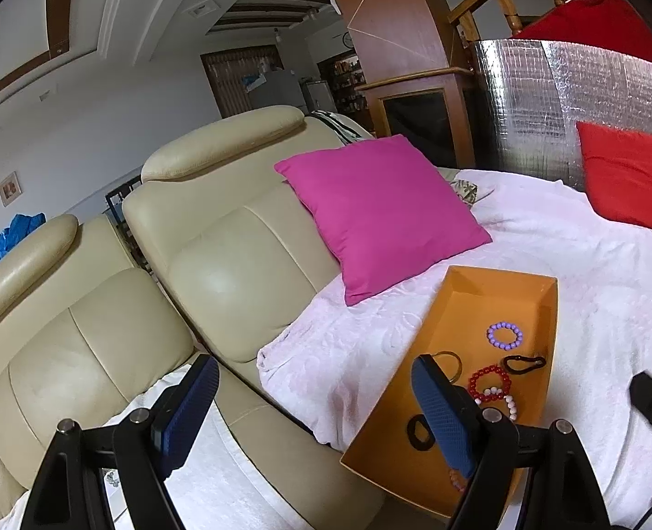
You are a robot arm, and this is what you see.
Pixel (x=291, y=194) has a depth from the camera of 65.4 centimetres.
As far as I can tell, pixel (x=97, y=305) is 50.1 centimetres from the camera.
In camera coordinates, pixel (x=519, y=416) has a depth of 25.6 centimetres.
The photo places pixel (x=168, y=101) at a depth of 312.0 centimetres.
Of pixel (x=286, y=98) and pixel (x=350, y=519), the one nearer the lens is pixel (x=350, y=519).
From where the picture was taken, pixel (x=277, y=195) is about 65.2 centimetres away.
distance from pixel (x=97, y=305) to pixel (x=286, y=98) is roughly 430.7 centimetres
